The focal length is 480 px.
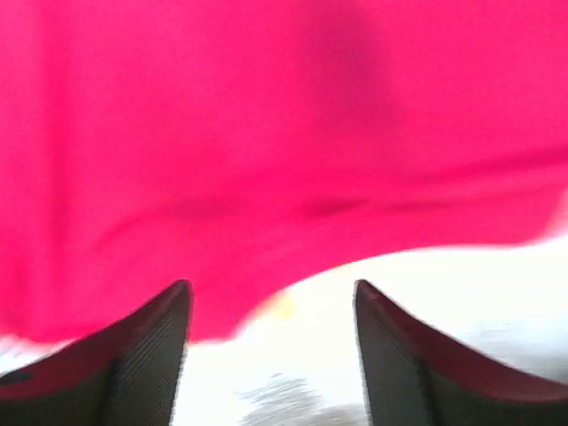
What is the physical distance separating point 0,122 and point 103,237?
75 mm

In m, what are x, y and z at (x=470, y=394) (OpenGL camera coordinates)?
(0.025, -0.024, -0.062)

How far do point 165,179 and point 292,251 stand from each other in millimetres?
74

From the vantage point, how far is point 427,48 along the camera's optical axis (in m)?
0.208

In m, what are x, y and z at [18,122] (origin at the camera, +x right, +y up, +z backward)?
(-0.131, 0.045, -0.231)

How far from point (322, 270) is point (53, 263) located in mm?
150

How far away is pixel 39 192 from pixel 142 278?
70 millimetres

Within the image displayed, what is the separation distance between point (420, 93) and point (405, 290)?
0.103 meters

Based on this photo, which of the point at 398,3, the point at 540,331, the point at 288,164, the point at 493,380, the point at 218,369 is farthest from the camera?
the point at 218,369

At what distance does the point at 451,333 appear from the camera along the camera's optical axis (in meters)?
0.263

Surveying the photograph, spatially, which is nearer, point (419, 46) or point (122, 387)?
point (122, 387)

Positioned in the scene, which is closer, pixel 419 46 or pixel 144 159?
pixel 419 46

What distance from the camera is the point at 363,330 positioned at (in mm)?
133

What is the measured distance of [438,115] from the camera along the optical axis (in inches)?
8.58

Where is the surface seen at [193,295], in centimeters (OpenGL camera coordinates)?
(-5.1, -4.6, -26.4)

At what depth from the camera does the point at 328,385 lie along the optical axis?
0.931ft

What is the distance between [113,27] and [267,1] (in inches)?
2.73

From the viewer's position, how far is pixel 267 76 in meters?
0.215

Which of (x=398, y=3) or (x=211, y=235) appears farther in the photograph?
(x=211, y=235)

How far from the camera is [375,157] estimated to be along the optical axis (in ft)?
0.747

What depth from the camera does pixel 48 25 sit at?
0.213m

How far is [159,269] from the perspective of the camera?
260 millimetres

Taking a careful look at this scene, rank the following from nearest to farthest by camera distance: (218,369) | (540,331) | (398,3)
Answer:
(398,3), (540,331), (218,369)
